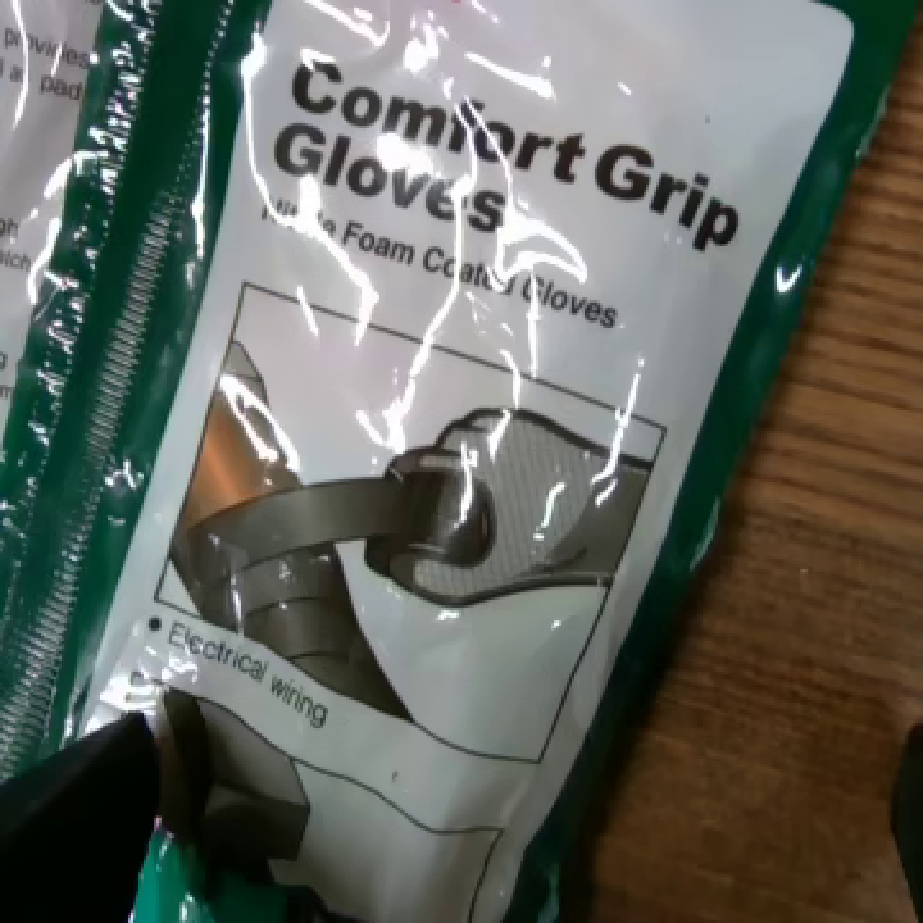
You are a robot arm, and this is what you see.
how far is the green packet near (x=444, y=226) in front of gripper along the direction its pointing About 0.018 metres along the axis.
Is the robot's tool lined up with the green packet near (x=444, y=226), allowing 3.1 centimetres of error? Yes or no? no
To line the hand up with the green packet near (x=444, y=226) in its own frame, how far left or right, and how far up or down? Shift 0.008 metres left and 0.057 metres up.
